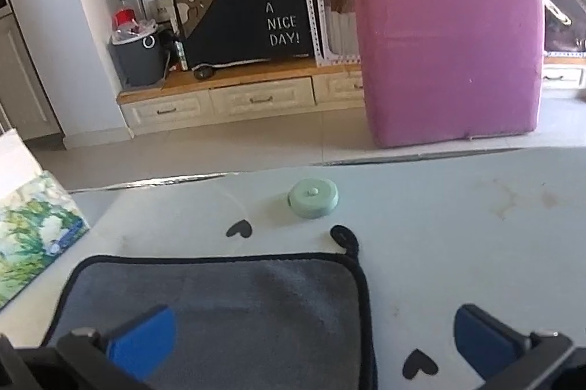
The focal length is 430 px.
In the real world, how wide is the small round lid at (314, 199)? Say it as you would aloud.

Five centimetres.

From this vantage point, how far off is the small round lid at (314, 199)? Say it as you would aloud.

Forty-four centimetres.

What is the direct line distance between the tissue box at (12, 243) and the small round lid at (314, 199)? Say it as you would aloud.

Thirty-four centimetres.

